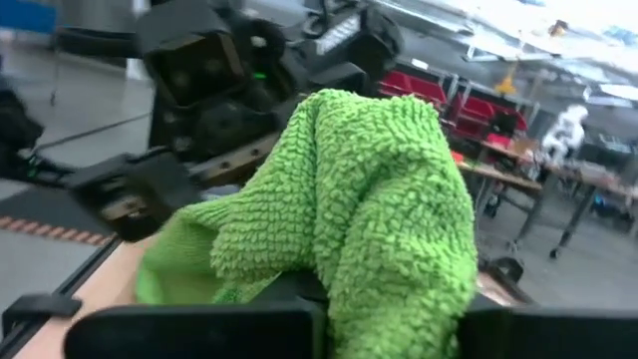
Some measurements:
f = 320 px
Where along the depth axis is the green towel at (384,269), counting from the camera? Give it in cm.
5.9 centimeters from the camera.
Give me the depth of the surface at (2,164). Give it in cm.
Around 53.8 centimeters.
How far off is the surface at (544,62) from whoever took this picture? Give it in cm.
About 404.5 centimeters from the camera.
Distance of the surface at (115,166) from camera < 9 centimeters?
No
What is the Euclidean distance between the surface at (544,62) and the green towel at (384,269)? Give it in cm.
~511.0 centimeters
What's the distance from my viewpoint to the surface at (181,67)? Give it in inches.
Roughly 6.9 inches from the viewpoint.
